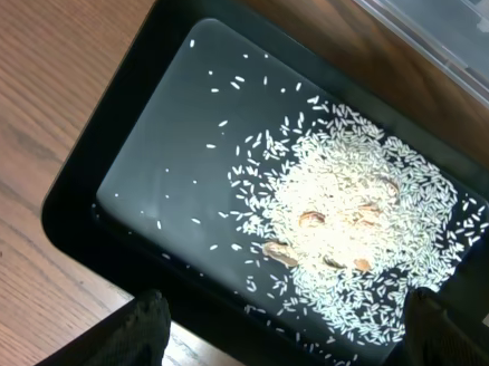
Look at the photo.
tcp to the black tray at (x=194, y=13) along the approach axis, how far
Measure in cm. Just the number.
18.7
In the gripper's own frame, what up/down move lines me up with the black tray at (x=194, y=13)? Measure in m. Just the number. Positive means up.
0.066
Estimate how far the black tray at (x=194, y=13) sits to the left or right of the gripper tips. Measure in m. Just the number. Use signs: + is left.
0.057
